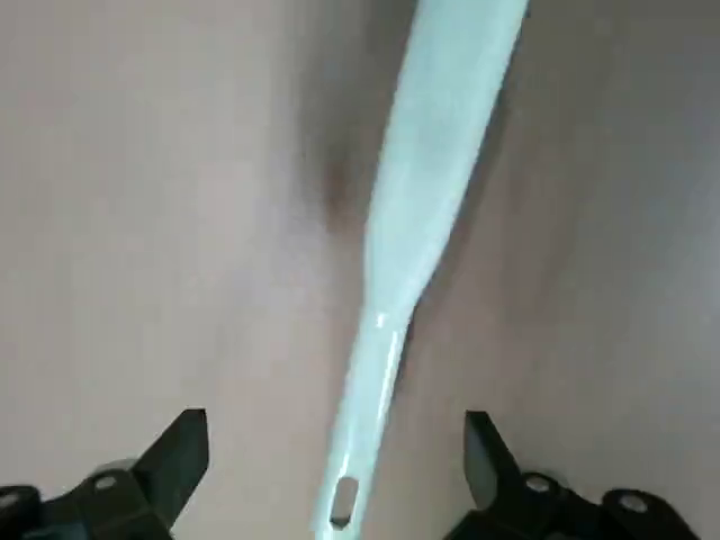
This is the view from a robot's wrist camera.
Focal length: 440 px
How far does the camera sit from the handle at (384, 338)?
1) 5 cm
2) 21 cm
3) 2 cm
4) 10 cm
2
I need the depth offset of the point at (357, 412) relative to the point at (153, 449), please.
1) 10 cm
2) 6 cm
1
Distance from the point at (100, 32) to the point at (208, 509)?
1) 20 cm
2) 33 cm
3) 7 cm
4) 12 cm
2
How far away does the point at (100, 32) sit from the point where this was shot?
1) 5 cm
2) 43 cm
3) 11 cm
4) 22 cm
4
how far is it the handle at (384, 338) to the point at (371, 129)
1) 11 cm
2) 5 cm
1
Which one is more distant from the lens: the point at (439, 191) or the point at (371, 129)?
1) the point at (371, 129)
2) the point at (439, 191)
1
Depth-wise, which is further back, the point at (221, 237) or the point at (208, 509)?
1) the point at (208, 509)
2) the point at (221, 237)
1
